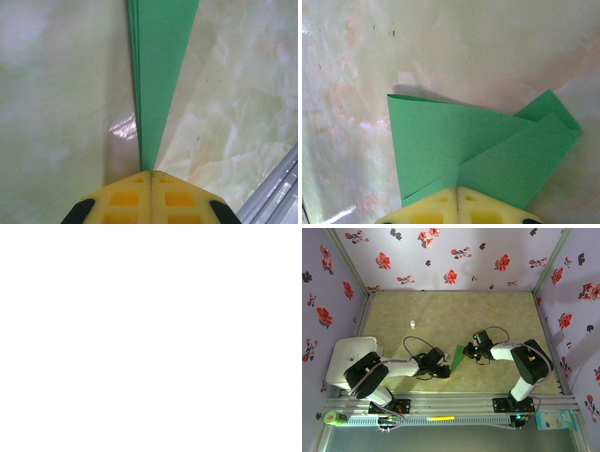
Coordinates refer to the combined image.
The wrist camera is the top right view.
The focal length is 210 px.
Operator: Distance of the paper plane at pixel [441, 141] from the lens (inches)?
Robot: roughly 3.6 in
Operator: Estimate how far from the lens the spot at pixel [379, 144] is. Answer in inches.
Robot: roughly 5.3 in
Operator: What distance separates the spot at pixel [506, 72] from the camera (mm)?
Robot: roughly 66 mm
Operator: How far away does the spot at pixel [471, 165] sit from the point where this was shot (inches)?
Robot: roughly 3.3 in
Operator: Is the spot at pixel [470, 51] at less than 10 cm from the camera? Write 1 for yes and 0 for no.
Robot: 1
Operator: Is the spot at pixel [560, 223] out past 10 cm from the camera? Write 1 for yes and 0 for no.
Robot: 0
